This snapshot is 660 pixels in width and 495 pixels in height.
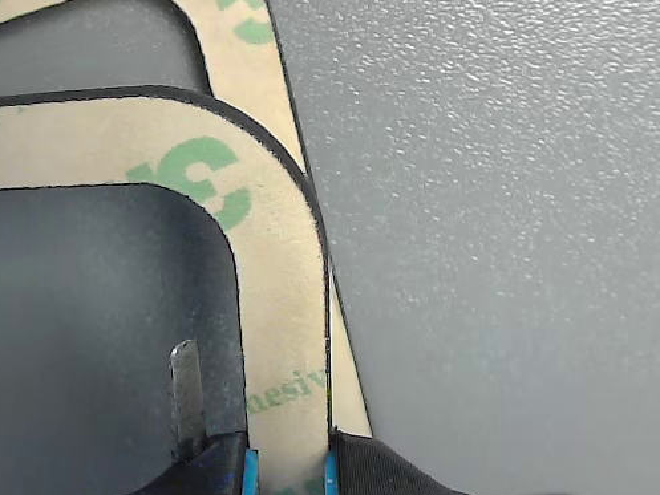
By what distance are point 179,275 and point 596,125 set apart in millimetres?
72

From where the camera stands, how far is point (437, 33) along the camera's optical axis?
133mm

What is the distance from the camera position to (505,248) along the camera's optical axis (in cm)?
14.8

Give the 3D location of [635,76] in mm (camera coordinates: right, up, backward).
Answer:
(48, 28, -136)

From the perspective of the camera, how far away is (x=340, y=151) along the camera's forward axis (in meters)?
0.141

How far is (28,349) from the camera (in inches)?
6.10

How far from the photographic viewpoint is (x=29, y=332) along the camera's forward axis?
15.4 cm

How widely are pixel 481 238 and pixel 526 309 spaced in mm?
16

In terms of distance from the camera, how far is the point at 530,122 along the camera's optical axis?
13.9 centimetres

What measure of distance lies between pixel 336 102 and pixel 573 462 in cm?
8.1

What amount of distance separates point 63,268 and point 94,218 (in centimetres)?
1.1

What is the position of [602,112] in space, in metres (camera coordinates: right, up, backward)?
(0.043, 0.022, -0.138)

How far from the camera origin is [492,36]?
133mm

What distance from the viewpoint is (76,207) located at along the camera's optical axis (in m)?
0.144

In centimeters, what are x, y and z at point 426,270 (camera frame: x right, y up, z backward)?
(1.6, -0.4, -14.9)

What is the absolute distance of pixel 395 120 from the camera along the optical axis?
139mm

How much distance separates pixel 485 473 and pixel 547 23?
8.3 cm
